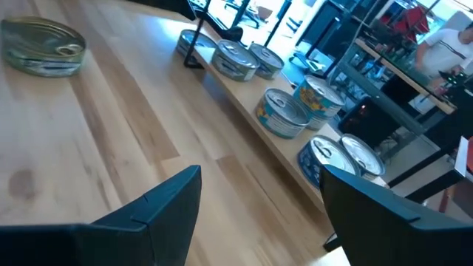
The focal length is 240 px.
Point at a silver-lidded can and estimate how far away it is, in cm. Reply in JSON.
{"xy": [235, 63], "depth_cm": 41.0}
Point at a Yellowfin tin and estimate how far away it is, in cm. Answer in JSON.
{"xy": [43, 46], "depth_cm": 28.9}
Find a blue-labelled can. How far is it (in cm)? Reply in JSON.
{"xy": [322, 152], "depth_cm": 33.9}
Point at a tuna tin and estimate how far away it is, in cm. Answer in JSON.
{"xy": [363, 155], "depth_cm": 39.6}
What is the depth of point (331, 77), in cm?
334.7
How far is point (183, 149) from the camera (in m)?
0.32
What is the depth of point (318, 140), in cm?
35.6
